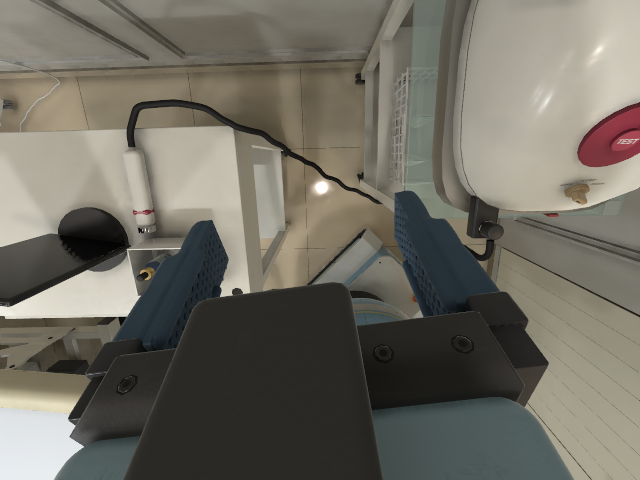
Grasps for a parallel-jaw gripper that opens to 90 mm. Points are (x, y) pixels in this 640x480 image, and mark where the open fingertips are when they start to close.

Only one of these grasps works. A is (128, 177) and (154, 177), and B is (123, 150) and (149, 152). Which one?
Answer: A

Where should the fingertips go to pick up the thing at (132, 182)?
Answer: [[126, 193], [161, 188]]

